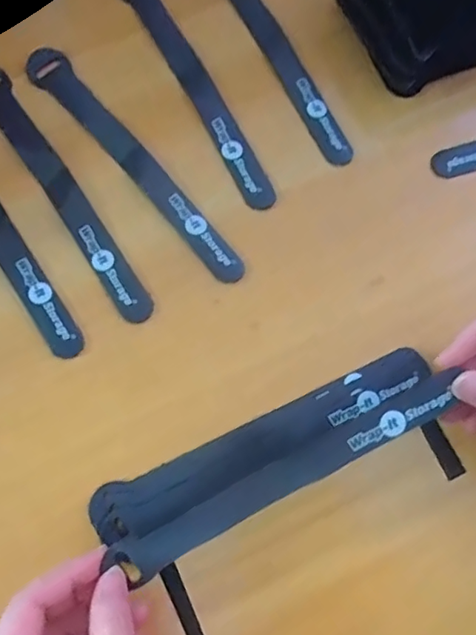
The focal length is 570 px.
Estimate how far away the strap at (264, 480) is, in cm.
28.4
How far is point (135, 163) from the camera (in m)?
0.36
